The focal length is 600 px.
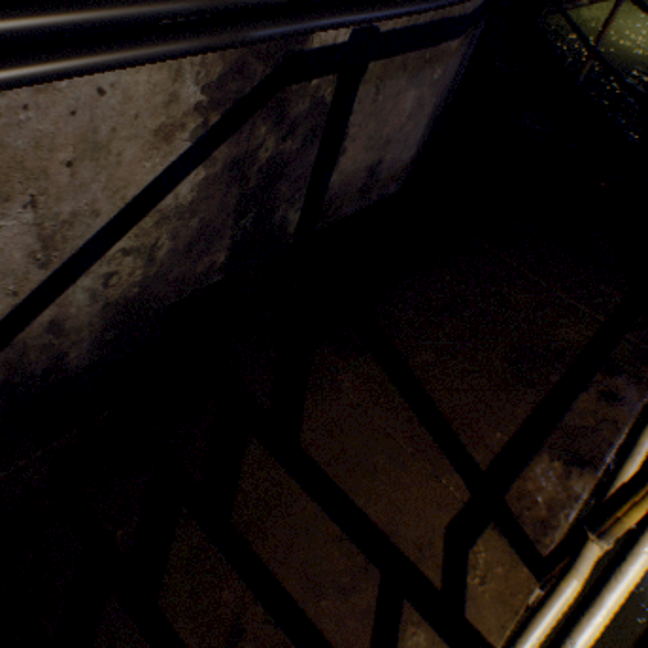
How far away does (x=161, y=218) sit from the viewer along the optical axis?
182cm

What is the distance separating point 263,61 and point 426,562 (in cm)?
148

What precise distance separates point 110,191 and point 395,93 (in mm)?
1328

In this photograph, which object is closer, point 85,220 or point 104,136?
point 104,136

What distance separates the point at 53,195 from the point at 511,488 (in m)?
1.61

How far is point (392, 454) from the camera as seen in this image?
2.01 m

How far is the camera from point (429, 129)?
124 inches

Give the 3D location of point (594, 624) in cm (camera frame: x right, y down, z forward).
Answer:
(47, 51, 121)

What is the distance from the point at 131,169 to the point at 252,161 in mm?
498

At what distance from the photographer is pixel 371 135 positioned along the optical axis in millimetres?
2462

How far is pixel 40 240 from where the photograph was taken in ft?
4.97

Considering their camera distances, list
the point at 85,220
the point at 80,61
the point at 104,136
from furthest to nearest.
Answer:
the point at 85,220 > the point at 104,136 > the point at 80,61

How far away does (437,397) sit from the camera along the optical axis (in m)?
2.21

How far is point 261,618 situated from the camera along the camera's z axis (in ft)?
6.32

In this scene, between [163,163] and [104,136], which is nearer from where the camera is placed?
[104,136]

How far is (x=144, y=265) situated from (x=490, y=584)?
136 cm

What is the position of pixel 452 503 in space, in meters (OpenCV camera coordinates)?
(0.37, 0.51, 1.95)

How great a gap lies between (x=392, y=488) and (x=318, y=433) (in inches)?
10.6

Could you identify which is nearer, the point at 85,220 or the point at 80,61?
the point at 80,61

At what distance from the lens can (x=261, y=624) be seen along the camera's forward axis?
6.29 feet

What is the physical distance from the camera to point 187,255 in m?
2.06

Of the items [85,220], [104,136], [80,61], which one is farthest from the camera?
[85,220]

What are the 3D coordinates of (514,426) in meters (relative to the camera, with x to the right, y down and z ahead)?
(0.64, 0.33, 2.21)
